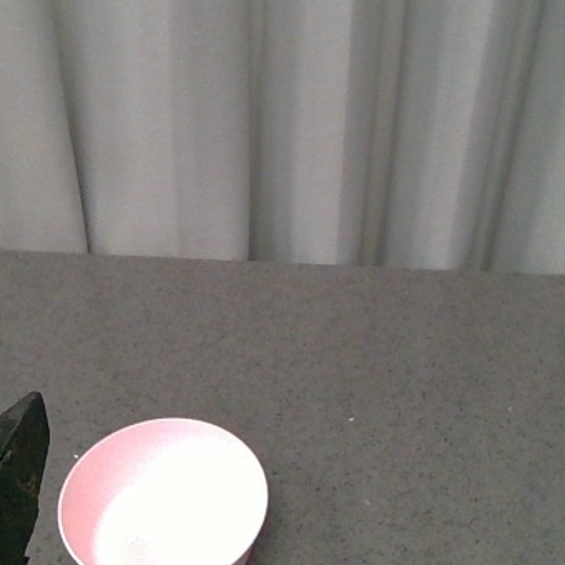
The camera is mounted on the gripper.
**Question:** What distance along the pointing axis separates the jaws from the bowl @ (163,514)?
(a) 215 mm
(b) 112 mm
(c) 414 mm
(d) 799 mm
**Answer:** a

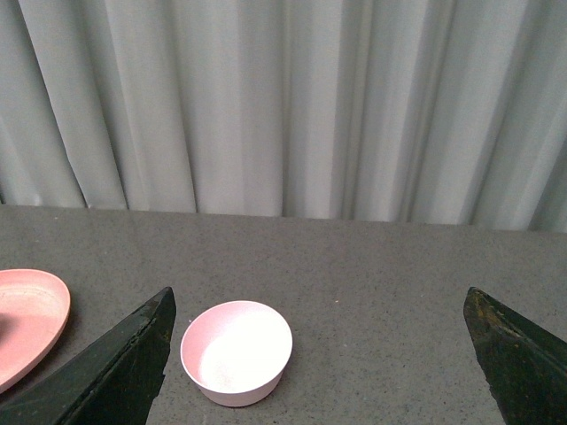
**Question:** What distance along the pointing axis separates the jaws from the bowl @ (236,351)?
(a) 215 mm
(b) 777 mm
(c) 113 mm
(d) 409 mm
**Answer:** a

